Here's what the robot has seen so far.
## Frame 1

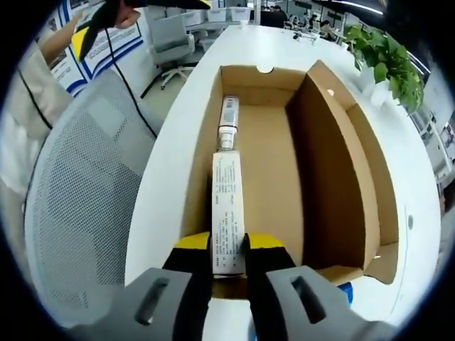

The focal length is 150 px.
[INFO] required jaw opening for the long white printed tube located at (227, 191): 27 mm.
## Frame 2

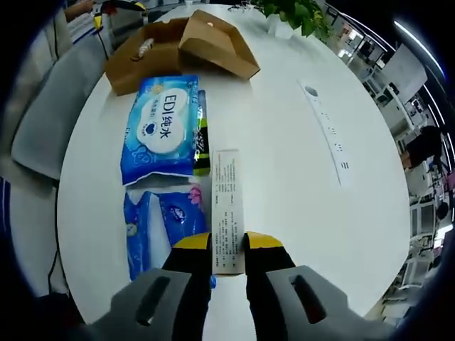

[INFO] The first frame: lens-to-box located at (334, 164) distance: 143 mm.
